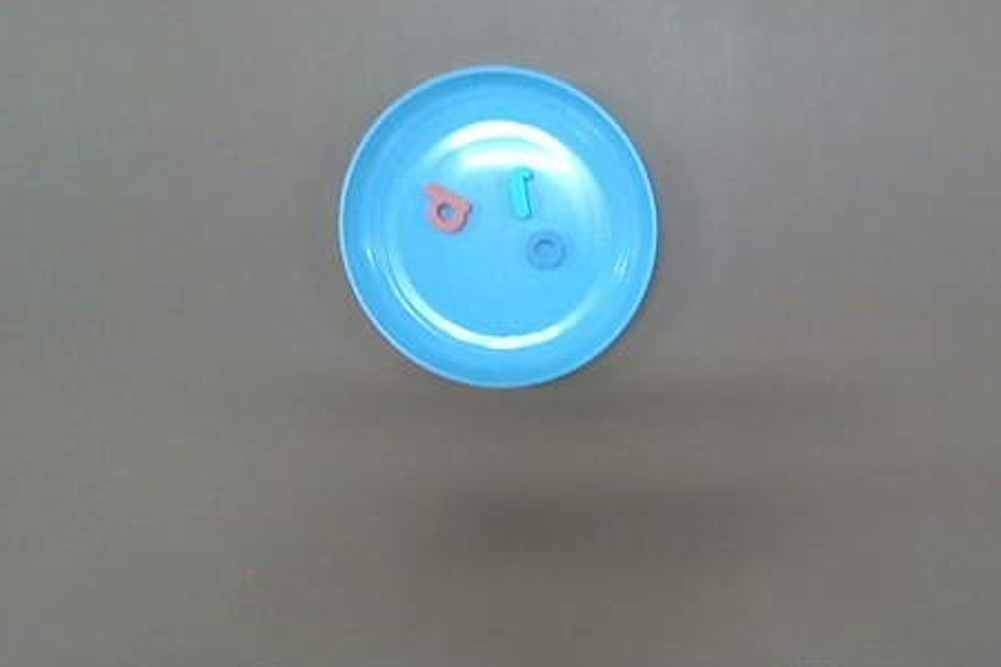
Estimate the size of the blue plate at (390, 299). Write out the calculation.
True size: about 19.7 cm
Opposite edges: (499, 67), (499, 387)
Size in the image = 387 - 67 = 320 px
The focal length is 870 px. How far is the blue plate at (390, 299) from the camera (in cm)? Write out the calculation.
Distance = focal length * true size / size in the image = 870 * 19.7 / 320 = 53.6 cm
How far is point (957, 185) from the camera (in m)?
0.550
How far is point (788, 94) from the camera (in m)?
0.540
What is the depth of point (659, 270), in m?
0.562
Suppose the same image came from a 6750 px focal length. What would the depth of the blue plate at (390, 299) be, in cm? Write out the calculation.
Distance = focal length * true size / size in the image = 6750 * 19.7 / 320 = 415.5 cm
